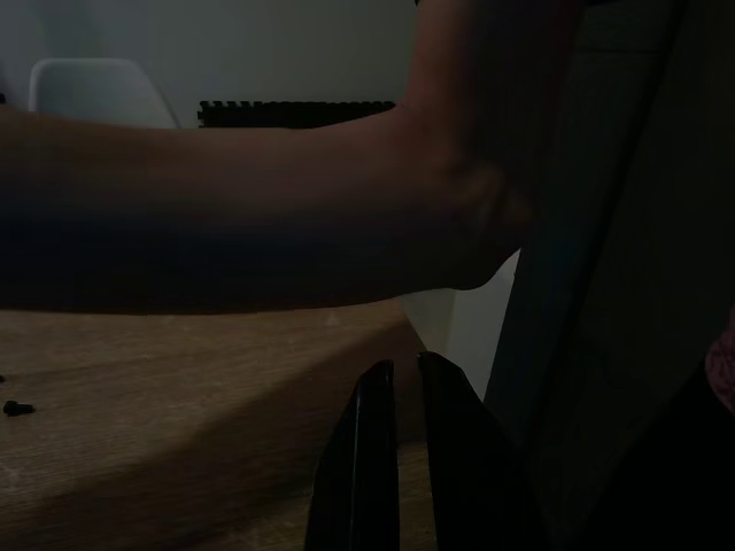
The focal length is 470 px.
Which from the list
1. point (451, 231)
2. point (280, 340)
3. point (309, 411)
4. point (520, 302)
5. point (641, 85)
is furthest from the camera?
point (520, 302)

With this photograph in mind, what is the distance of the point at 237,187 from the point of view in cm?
11.8

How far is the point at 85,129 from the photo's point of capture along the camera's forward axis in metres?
0.110

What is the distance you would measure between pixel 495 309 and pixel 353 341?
0.526 m

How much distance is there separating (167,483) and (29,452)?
54 mm

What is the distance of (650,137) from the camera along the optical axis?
56.7 cm

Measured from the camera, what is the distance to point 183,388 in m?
0.195

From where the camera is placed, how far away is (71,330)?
23.3 centimetres

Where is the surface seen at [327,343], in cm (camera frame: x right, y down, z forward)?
(-2.0, 3.6, 22.9)

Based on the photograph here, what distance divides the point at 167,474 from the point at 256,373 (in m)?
0.057

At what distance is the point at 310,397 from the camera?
195 mm

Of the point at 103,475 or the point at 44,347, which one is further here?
the point at 44,347

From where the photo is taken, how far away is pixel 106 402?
0.187 m

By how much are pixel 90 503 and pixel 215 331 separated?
0.325 ft

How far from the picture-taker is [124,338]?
0.750 feet

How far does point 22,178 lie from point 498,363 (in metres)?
0.725

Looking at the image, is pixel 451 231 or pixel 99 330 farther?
pixel 99 330

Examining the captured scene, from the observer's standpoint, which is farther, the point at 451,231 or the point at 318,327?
the point at 318,327

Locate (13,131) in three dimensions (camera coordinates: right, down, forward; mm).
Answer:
(-78, -31, 101)

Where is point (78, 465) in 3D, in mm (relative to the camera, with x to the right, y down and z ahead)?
(-101, 67, 160)

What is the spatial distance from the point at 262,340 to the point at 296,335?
0.017 meters

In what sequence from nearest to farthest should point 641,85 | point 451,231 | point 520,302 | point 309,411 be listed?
1. point 451,231
2. point 309,411
3. point 641,85
4. point 520,302

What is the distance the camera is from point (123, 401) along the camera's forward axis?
187mm
